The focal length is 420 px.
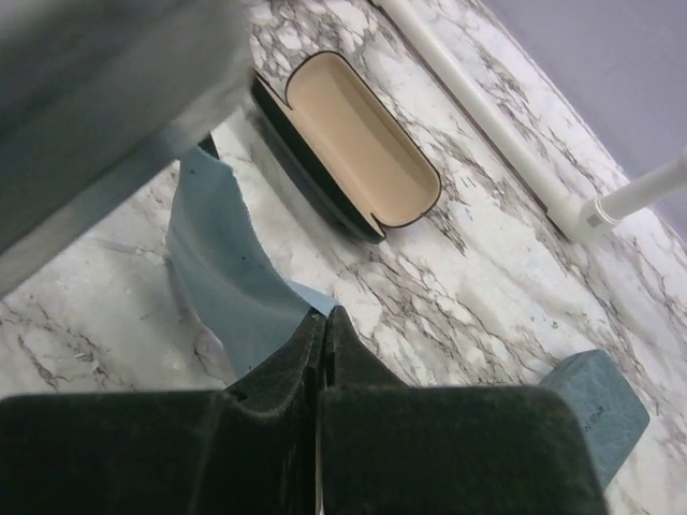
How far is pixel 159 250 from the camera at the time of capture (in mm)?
262

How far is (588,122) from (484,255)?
34.0 centimetres

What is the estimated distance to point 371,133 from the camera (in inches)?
13.66

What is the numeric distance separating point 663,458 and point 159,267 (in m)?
0.430

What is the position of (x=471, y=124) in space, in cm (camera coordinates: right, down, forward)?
(13.5, -14.6, 45.2)

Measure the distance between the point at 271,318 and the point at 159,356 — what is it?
89 mm

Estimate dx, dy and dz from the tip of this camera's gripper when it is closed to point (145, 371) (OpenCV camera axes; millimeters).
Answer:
(-105, 42, 82)

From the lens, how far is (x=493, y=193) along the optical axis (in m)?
0.416

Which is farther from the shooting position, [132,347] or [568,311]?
[568,311]

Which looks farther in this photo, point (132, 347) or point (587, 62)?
point (587, 62)

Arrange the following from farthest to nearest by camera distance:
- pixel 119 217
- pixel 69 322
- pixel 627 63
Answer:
pixel 627 63 → pixel 119 217 → pixel 69 322

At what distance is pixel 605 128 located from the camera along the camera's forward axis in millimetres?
559

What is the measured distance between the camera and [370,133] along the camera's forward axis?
34.7 centimetres

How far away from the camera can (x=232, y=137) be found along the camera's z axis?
12.66 inches

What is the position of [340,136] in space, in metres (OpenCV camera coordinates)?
(-0.005, -0.104, 0.352)

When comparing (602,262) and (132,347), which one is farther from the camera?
(602,262)

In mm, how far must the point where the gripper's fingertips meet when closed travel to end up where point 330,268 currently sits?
157

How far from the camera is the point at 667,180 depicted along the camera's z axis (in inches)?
13.32

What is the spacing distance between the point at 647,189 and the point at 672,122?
230mm

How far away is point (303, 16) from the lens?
419mm

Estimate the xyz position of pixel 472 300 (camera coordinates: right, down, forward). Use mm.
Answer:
(104, 33, 346)

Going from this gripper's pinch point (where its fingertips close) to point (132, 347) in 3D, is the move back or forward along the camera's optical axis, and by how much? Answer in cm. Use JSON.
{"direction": "forward", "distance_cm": 8.4}

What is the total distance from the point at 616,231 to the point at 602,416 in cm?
26.1

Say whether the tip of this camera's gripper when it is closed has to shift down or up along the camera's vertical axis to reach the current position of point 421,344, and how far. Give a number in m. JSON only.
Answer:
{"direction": "down", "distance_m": 0.042}

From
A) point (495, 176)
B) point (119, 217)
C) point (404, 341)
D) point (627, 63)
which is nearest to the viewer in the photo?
point (119, 217)

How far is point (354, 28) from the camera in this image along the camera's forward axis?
1.460 feet

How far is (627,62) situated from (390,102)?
1.084 feet
